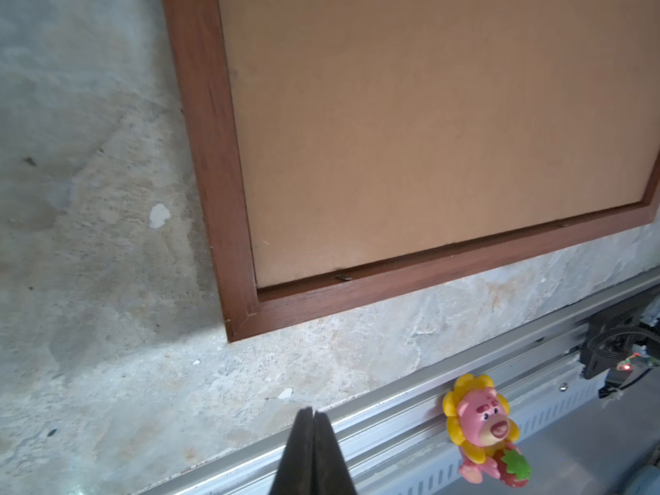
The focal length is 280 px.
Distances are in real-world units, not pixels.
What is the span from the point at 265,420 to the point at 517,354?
0.220m

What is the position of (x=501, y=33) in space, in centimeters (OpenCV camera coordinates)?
(7.8, -9.2, 13.7)

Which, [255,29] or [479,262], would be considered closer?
[255,29]

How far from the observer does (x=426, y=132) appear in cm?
13.6

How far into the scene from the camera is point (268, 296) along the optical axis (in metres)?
0.119

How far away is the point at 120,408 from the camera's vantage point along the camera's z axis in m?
0.113

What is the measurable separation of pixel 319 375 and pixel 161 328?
8.8 centimetres

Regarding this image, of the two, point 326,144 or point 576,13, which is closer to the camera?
point 326,144

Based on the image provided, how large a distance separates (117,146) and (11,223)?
0.040 m

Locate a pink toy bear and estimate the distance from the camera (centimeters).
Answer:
(482, 428), 20.1 centimeters

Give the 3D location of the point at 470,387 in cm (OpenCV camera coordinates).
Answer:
(10.7, 10.0, 21.6)

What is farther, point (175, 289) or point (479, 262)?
point (479, 262)

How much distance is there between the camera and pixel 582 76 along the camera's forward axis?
0.559 ft

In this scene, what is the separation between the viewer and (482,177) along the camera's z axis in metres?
0.159

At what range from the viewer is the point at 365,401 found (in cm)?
18.1

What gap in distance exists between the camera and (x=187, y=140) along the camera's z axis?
0.322ft

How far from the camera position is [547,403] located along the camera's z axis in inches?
11.42

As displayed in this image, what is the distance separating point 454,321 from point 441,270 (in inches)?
2.36
